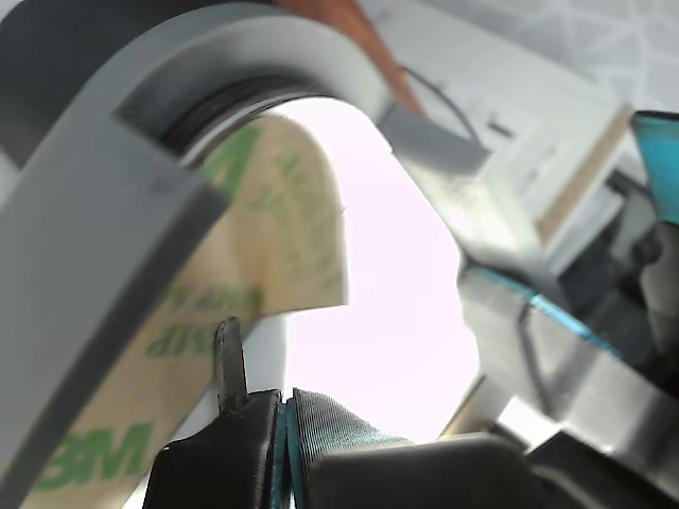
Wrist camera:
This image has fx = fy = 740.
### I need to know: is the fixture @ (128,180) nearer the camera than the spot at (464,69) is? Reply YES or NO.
YES

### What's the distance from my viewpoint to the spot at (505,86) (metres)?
about 1.70 metres

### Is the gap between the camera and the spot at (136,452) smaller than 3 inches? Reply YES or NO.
NO

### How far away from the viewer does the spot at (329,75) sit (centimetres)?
about 11 centimetres

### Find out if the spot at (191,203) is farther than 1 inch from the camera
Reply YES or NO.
YES

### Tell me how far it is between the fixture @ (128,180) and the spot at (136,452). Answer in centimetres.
about 5 centimetres

